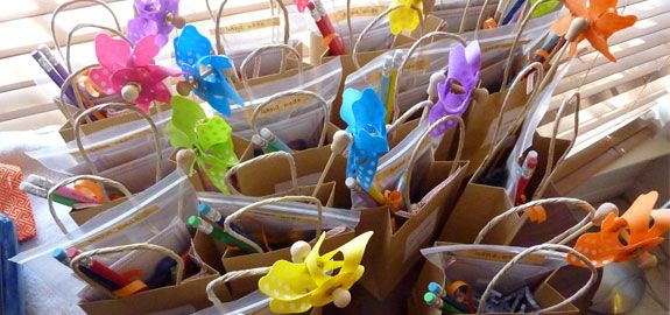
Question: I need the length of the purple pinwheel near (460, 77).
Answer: 9.3 centimeters

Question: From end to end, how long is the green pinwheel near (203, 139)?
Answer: 9.4 centimeters

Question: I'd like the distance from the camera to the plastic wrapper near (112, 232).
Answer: 65.0 centimeters

